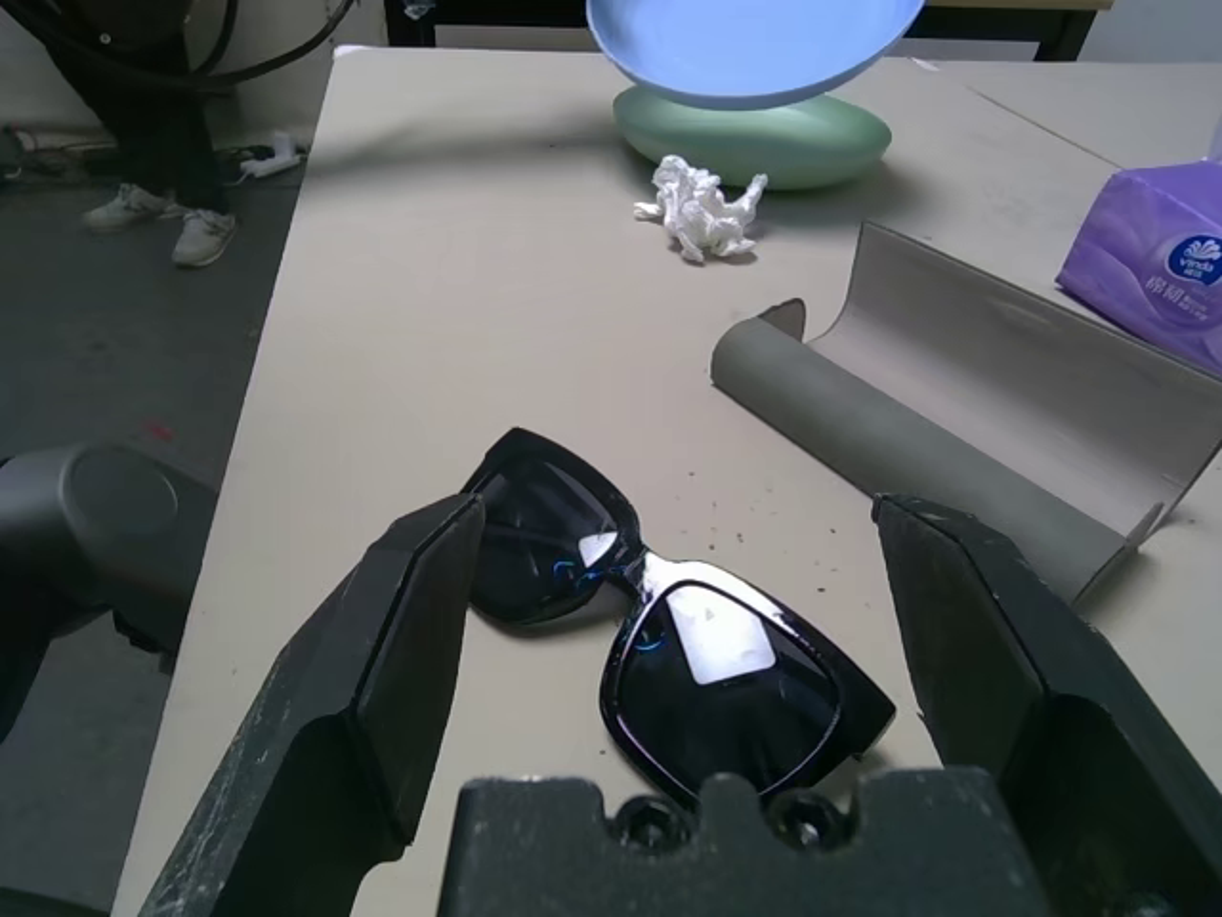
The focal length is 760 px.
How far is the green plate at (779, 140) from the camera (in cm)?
46.6
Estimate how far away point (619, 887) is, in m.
0.054
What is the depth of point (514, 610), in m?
0.204
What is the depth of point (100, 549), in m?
0.367
